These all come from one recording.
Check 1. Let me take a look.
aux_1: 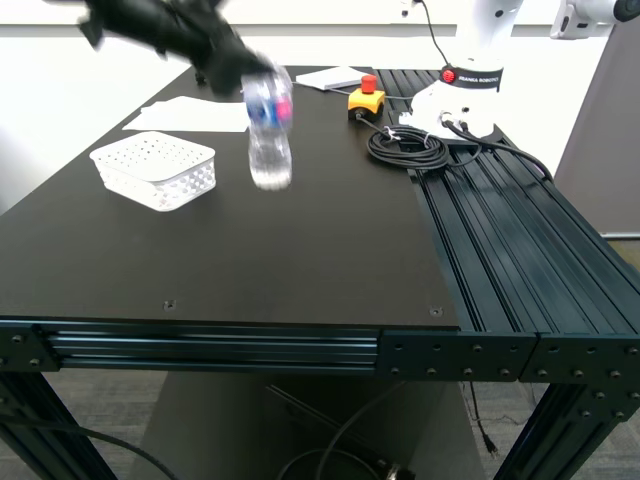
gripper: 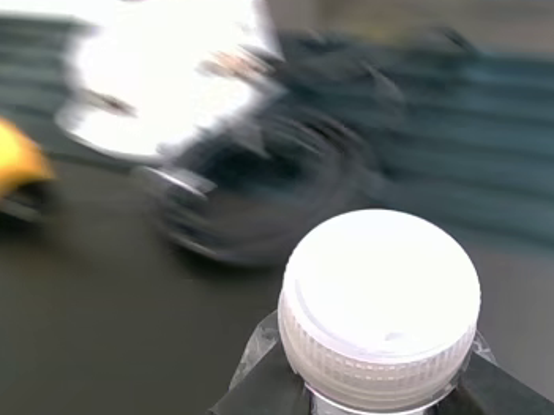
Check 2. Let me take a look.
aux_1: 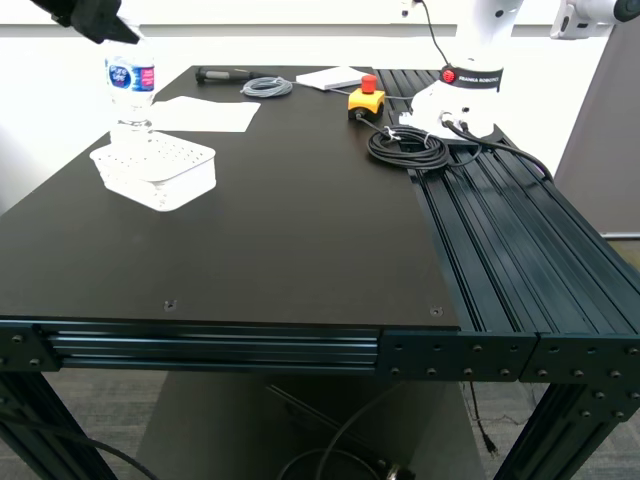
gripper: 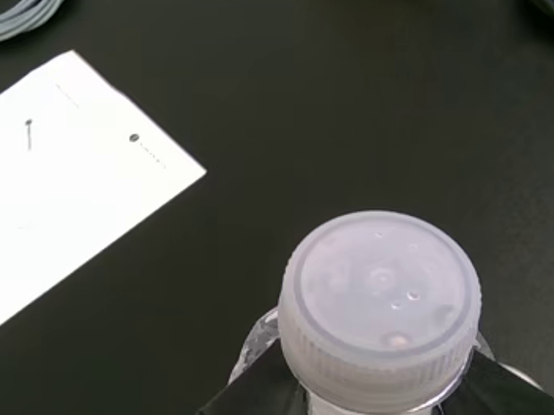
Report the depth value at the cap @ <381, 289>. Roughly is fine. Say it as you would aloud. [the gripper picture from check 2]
eight centimetres

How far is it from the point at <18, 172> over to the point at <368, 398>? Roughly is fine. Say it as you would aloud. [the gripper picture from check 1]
forty-eight centimetres

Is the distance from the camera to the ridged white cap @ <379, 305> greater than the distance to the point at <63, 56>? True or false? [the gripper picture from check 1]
false

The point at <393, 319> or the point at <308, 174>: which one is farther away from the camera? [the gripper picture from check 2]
the point at <308, 174>

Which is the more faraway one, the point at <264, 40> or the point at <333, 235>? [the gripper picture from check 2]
the point at <264, 40>

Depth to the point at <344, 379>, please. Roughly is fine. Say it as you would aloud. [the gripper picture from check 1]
eight centimetres

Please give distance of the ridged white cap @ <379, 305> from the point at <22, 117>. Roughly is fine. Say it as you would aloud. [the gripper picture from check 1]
sixty-five centimetres

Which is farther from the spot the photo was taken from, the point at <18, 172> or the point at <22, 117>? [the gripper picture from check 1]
the point at <22, 117>

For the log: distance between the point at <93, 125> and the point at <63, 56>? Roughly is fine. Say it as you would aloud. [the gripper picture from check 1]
twenty-two centimetres

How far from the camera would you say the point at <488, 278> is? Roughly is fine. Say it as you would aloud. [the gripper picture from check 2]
thirty-six centimetres

